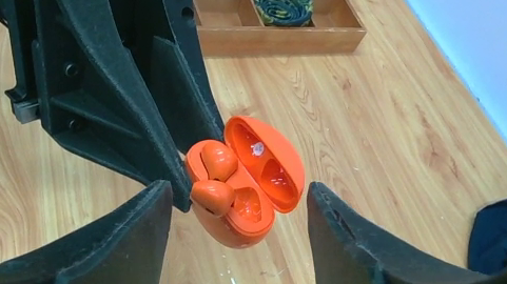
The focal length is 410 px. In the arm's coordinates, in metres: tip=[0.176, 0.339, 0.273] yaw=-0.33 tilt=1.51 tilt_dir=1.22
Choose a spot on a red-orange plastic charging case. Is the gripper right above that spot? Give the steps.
Red-orange plastic charging case: pixel (267, 180)
Spot straight below the gripper: (225, 213)
Offset right in the image ~ 0.016 m
Offset up in the image ~ 0.015 m
Image right, in the arm's axes = (cos(yaw), sin(yaw)) = (cos(-0.33), sin(-0.33)) = (0.946, -0.324)
Image up, in the arm's axes = (-sin(yaw), cos(yaw)) = (0.324, 0.946)
Move = offset right * image right + offset up * image up = 0.016 * (0.946, -0.324) + 0.015 * (0.324, 0.946) = (0.020, 0.009) m
New position = tip + move = (0.176, 0.339) + (0.020, 0.009) = (0.196, 0.348) m
Length of the move = sqrt(0.020**2 + 0.009**2) = 0.022 m
Lined up (within 0.02 m)? 0.022 >= 0.02, so no
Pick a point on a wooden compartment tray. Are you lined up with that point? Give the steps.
Wooden compartment tray: pixel (232, 31)
Spot straight below the gripper: (225, 213)
Offset right in the image ~ 0.043 m
Offset up in the image ~ 0.354 m
Image right, in the arm's axes = (cos(yaw), sin(yaw)) = (cos(-0.33), sin(-0.33)) = (0.946, -0.324)
Image up, in the arm's axes = (-sin(yaw), cos(yaw)) = (0.324, 0.946)
Move = offset right * image right + offset up * image up = 0.043 * (0.946, -0.324) + 0.354 * (0.324, 0.946) = (0.155, 0.321) m
New position = tip + move = (0.176, 0.339) + (0.155, 0.321) = (0.331, 0.660) m
Length of the move = sqrt(0.155**2 + 0.321**2) = 0.356 m
Lined up (within 0.02 m)? 0.356 >= 0.02, so no
